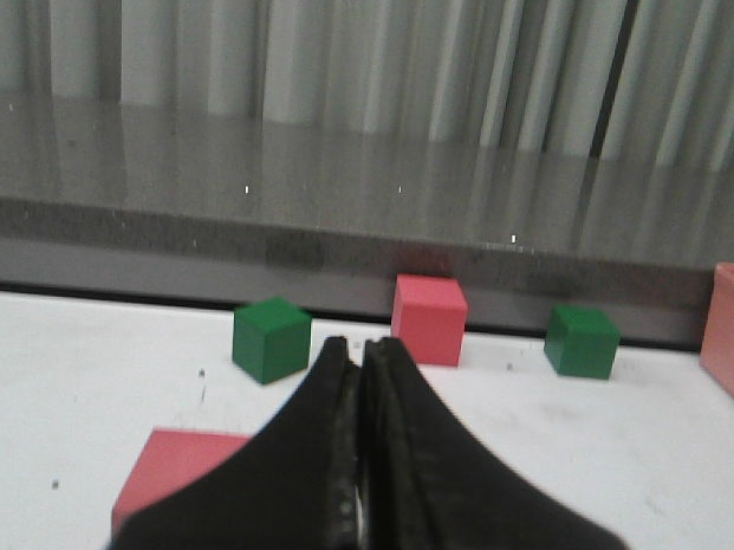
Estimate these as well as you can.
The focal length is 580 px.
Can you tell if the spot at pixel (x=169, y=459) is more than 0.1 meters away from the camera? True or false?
true
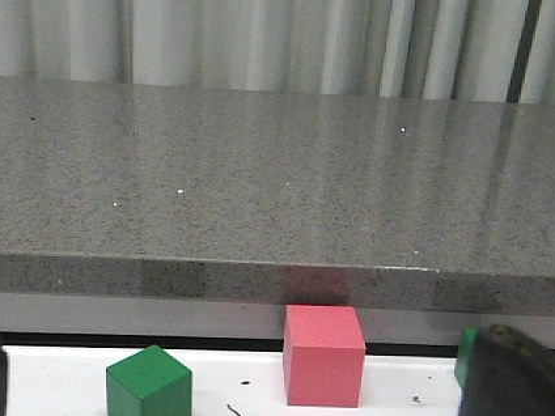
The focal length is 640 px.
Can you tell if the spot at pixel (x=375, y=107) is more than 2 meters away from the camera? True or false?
false
